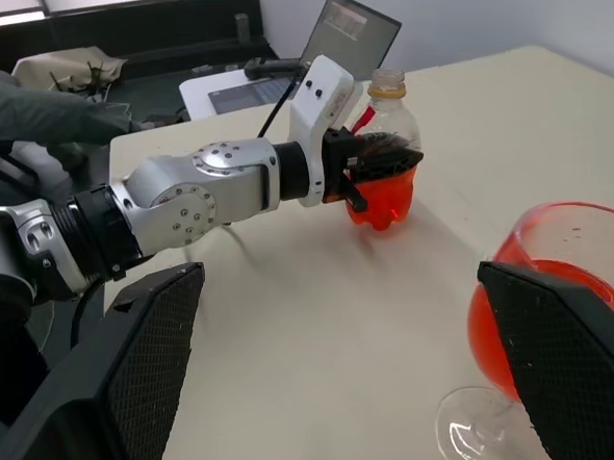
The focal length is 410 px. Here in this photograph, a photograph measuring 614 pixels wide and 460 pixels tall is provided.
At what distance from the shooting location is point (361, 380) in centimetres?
31.5

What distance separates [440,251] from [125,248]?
0.295m

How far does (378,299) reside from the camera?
1.229 feet

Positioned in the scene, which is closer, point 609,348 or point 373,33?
point 609,348

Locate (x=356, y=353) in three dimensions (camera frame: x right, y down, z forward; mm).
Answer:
(40, 100, 332)

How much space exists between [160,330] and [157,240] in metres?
0.241

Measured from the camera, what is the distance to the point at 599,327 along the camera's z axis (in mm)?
68

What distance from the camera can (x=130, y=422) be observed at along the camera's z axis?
6.3 cm

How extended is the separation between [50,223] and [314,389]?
223mm

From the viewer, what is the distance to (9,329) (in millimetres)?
256

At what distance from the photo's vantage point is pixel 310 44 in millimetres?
1110

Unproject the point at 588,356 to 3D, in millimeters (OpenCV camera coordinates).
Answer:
(46, 21, 67)

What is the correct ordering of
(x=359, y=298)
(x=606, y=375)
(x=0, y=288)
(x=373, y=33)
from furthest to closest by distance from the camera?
(x=373, y=33), (x=359, y=298), (x=0, y=288), (x=606, y=375)

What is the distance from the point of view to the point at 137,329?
0.222 ft

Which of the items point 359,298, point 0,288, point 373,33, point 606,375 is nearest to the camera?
point 606,375

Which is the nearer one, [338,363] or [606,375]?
[606,375]

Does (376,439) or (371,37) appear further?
(371,37)

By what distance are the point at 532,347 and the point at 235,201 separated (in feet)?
0.885

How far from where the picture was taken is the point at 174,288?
8.5 centimetres

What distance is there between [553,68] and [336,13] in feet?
1.793

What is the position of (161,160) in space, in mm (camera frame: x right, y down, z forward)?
(-109, -52, 306)

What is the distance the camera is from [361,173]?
0.368 m

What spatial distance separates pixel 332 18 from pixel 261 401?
1.018m
